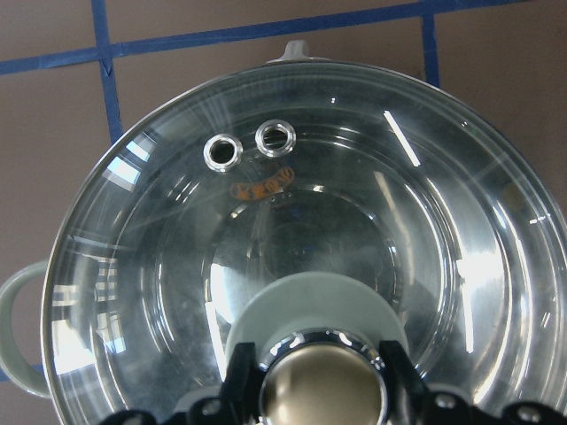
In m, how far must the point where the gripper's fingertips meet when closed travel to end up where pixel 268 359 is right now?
0.03

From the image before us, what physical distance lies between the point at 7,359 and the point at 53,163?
16.4cm

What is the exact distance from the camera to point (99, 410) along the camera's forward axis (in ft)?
0.63

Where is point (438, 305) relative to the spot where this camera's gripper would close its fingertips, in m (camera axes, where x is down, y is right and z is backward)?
(-0.007, 0.073, -0.068)

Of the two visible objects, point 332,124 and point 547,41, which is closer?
point 332,124

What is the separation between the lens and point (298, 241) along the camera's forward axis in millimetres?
231

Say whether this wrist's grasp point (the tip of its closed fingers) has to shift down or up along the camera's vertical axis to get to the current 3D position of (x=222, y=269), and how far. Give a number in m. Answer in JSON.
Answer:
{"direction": "up", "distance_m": 0.026}

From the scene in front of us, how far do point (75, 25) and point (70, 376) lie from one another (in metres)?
0.25

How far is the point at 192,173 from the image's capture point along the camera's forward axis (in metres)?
0.21

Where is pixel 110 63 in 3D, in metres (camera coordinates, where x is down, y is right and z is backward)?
(-0.110, -0.134, -0.306)

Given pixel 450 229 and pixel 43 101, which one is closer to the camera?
pixel 450 229

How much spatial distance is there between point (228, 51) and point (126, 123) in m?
0.09

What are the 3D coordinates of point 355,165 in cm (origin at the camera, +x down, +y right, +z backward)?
(-2.4, 3.6, -21.9)

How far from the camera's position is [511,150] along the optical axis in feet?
0.59

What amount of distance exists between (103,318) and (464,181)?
189 mm

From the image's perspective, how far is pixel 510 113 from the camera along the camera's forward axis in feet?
1.01

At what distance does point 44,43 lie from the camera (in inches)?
12.01

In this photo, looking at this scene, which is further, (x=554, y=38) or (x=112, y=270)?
(x=554, y=38)

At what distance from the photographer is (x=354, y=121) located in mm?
203

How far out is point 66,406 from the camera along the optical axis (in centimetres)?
18.4

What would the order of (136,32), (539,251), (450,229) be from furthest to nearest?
1. (136,32)
2. (450,229)
3. (539,251)

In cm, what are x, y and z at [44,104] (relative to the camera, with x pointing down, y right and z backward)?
(-8.0, -18.5, -30.9)

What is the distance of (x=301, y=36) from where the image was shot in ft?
1.00

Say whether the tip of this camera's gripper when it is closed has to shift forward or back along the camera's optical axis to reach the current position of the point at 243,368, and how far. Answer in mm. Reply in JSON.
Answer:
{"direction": "back", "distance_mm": 25}

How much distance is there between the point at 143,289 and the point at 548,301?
198 millimetres

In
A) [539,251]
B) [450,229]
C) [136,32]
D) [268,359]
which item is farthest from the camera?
[136,32]

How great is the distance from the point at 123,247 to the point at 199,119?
2.94 inches
